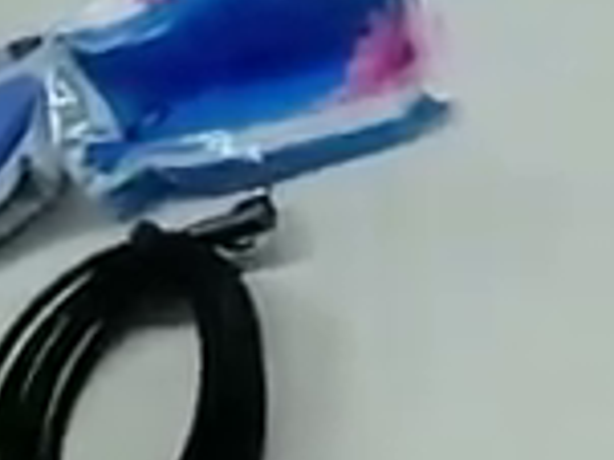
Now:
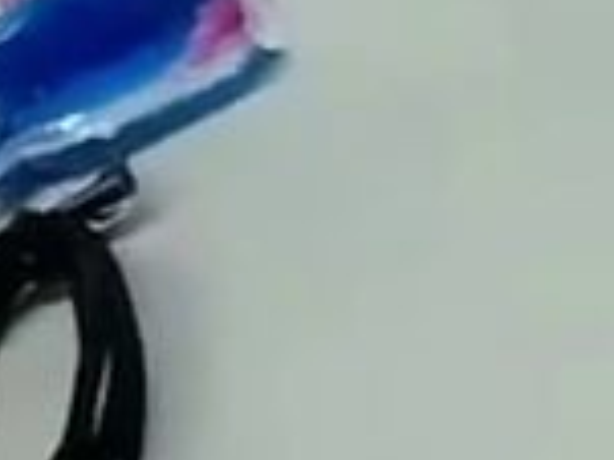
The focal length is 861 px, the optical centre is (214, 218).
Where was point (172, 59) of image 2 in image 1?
[328, 89]
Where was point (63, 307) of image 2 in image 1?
[184, 333]
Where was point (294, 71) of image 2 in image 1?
[461, 124]
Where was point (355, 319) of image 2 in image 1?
[503, 408]
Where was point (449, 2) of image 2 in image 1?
out of view
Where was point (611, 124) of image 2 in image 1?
out of view
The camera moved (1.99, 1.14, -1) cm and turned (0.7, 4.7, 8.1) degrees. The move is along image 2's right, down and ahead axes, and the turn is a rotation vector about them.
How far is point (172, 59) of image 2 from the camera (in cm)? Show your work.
In image 1: (328, 89)
Lens distortion: small
With the camera's turn undone = (328, 89) rotated by (-0.7, -4.7, -8.1) degrees = (238, 91)
Parallax in x = 238 - 172 = 66 px
Pixels from centre = 238 - 214 = 24 px
Depth = (focal length · move right - pixels from centre · move ahead) / parallax = (861 · 1.99 - 24 · (-1)) / 66 = (1713.39 - (-24)) / 66 = 1737.39 / 66 = 26.3 cm
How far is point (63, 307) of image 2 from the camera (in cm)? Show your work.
In image 1: (184, 333)
Lens distortion: small
With the camera's turn undone = (184, 333) rotated by (-0.7, -4.7, -8.1) degrees = (130, 352)
Parallax in x = 130 - 63 = 67 px
Pixels from centre = 130 - 214 = -84 px
Depth = (focal length · move right - pixels from centre · move ahead) / parallax = (861 · 1.99 - (-84) · (-1)) / 67 = (1713.39 - 84) / 67 = 1629.39 / 67 = 24.3 cm
